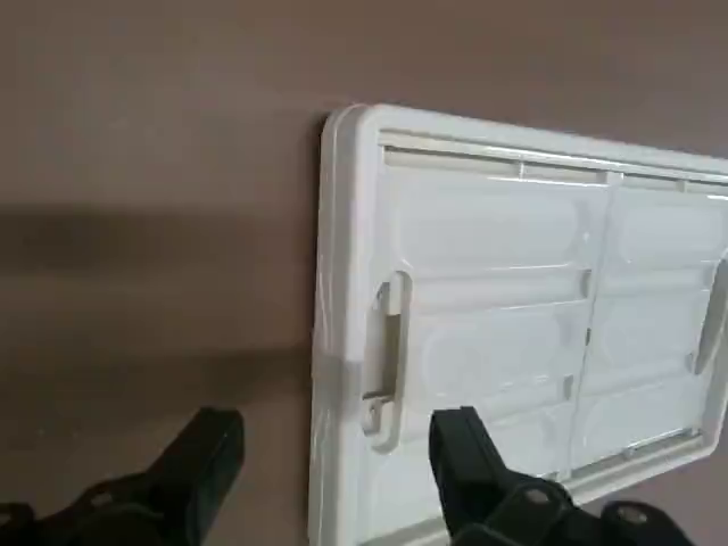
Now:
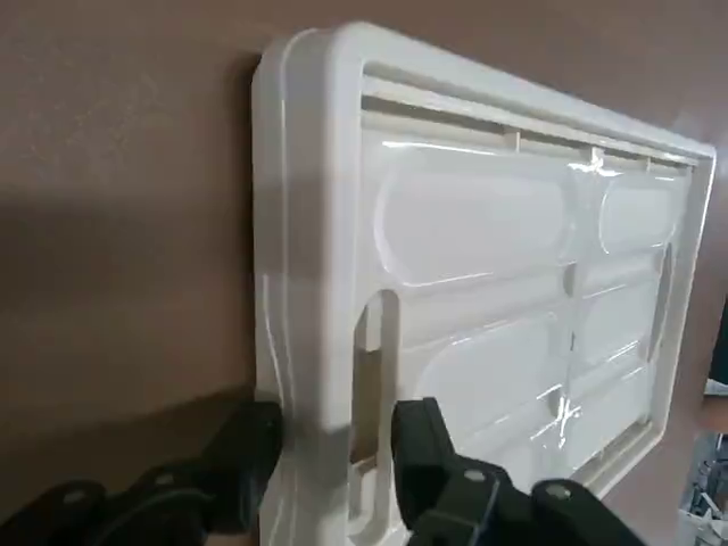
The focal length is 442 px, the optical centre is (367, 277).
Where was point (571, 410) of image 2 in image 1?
[589, 398]
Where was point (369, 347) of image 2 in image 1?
[391, 312]
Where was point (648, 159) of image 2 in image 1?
[685, 181]
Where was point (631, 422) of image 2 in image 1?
[674, 431]
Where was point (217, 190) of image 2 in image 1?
[296, 202]
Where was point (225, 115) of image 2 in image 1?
[304, 156]
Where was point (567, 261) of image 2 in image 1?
[579, 266]
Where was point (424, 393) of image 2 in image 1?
[434, 352]
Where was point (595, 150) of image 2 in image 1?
[611, 174]
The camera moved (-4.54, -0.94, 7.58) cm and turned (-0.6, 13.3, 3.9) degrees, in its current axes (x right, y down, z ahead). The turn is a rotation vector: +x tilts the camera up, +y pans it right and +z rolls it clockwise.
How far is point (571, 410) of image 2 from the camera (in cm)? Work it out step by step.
In image 1: (589, 398)
Lens distortion: small
Without the rotation = (589, 398) rotated by (0.6, -13.3, -3.9) degrees = (478, 372)
Parallax in x = 478 - 571 = -93 px
Pixels from centre = 478 - 367 = 111 px
Depth = (focal length * move right - pixels from centre * move ahead) / parallax = (442 * (-4.54) - 111 * 7.58) / (-93) = (-2006.68 - 841.38) / (-93) = -2848.06 / (-93) = 30.6 cm
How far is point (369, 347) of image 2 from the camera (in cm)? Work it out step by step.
In image 1: (391, 312)
Lens distortion: small
Without the rotation = (391, 312) rotated by (0.6, -13.3, -3.9) degrees = (290, 310)
Parallax in x = 290 - 369 = -79 px
Pixels from centre = 290 - 367 = -77 px
Depth = (focal length * move right - pixels from centre * move ahead) / parallax = (442 * (-4.54) - (-77) * 7.58) / (-79) = (-2006.68 - (-583.66)) / (-79) = -1423.02 / (-79) = 18.0 cm
